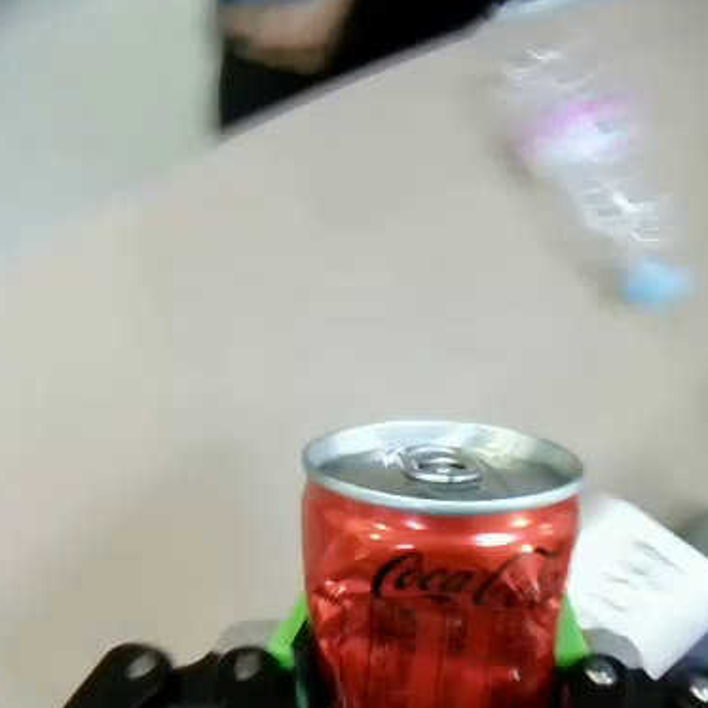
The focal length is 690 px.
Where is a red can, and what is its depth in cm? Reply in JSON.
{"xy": [437, 522], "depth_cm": 10.6}
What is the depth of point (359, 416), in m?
0.36
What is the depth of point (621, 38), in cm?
42.2
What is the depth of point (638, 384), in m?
0.42
